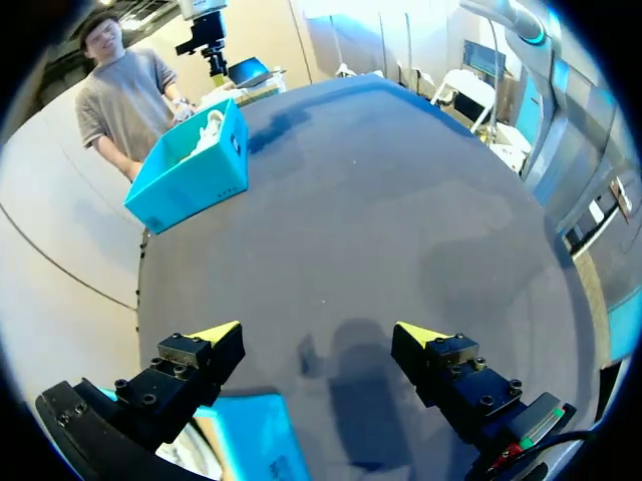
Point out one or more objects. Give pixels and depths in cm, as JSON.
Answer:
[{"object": "dark table", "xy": [381, 221], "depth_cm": 34.1}]

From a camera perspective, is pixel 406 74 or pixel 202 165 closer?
pixel 202 165

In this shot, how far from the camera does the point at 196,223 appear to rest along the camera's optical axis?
0.435m

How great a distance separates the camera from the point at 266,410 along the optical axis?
0.219 m

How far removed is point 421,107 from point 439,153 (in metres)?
0.276

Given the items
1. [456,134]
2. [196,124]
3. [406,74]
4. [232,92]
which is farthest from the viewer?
[406,74]

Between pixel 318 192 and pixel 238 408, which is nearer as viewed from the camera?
pixel 238 408

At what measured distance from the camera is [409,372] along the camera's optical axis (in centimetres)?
8.4

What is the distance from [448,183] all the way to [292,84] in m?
2.243

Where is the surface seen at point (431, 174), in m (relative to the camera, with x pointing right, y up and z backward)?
(0.231, 0.144, -0.375)

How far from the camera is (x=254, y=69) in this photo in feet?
4.301

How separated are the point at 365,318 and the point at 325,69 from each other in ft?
7.912

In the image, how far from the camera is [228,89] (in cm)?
134.7

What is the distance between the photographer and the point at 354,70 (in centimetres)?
157.1

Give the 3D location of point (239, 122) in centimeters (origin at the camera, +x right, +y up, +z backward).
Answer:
(-24.6, 37.7, -54.1)

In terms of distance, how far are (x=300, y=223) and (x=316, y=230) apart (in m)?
0.034

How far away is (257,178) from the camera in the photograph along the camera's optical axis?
1.525 ft

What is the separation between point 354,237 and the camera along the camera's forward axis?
0.337 m
